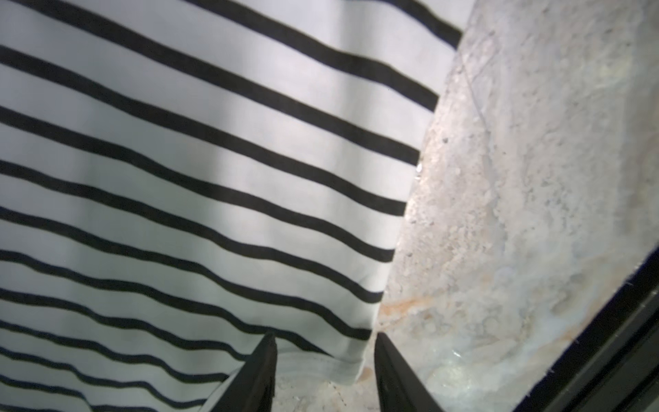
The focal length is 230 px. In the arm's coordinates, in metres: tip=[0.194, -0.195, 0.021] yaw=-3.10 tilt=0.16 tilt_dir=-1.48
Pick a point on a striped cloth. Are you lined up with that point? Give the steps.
Striped cloth: at (211, 132)
Where the gripper would land: (323, 313)
Error right in the picture ~ -0.041 m
Error up in the picture ~ 0.077 m
Picture right, in the arm's axes = (cos(yaw), sin(yaw)) = (cos(-3.10), sin(-3.10)) = (-0.999, -0.042)
Picture up, in the arm's axes = (-sin(yaw), cos(yaw)) = (0.042, -0.999)
Move = error right * picture right + error up * picture up = -0.041 * (-0.999, -0.042) + 0.077 * (0.042, -0.999) = (0.044, -0.075) m
Goal = tip + move = (0.194, -0.195) + (0.044, -0.075) = (0.238, -0.270) m
Distance to move = sqrt(0.044**2 + (-0.075)**2) = 0.087 m
Lined up (within 0.02 m)? 0.087 >= 0.02, so no
